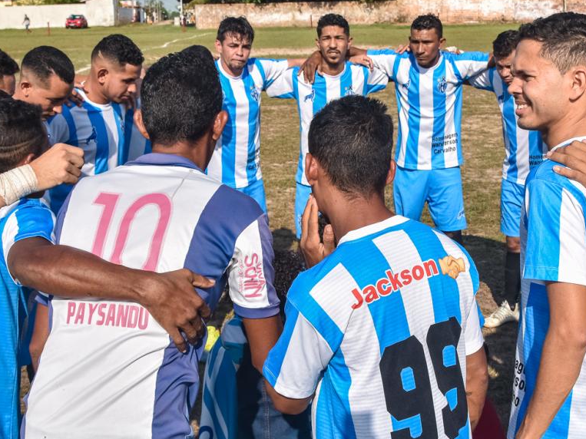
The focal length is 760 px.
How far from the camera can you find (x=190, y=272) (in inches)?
94.9

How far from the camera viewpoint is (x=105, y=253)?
8.17 ft

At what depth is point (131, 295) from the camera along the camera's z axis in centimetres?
234

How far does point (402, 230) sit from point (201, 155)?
845mm

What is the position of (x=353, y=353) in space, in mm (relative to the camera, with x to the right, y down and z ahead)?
(199, 436, 2456)

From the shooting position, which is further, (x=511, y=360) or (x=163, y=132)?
(x=511, y=360)

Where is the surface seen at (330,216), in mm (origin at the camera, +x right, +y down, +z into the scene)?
(135, -9, 2673)

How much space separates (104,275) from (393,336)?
936 millimetres

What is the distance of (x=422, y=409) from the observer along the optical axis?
253 cm

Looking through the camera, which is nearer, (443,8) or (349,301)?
(349,301)

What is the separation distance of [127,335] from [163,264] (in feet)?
0.82

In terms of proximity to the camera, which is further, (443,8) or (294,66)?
(443,8)

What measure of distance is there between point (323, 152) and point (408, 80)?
546cm

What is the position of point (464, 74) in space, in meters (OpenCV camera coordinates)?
(1.76, -1.49, 7.73)

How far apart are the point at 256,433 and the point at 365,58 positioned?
5041mm

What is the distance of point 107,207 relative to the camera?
8.44 ft

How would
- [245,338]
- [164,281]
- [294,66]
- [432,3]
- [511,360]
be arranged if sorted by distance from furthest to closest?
1. [432,3]
2. [294,66]
3. [511,360]
4. [245,338]
5. [164,281]

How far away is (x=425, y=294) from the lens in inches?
98.3

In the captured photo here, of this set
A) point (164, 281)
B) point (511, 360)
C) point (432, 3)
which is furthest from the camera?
point (432, 3)

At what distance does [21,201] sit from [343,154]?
1.21 meters

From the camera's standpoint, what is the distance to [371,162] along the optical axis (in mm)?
2559

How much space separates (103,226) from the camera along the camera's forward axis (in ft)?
8.32

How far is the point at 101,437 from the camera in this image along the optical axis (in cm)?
242
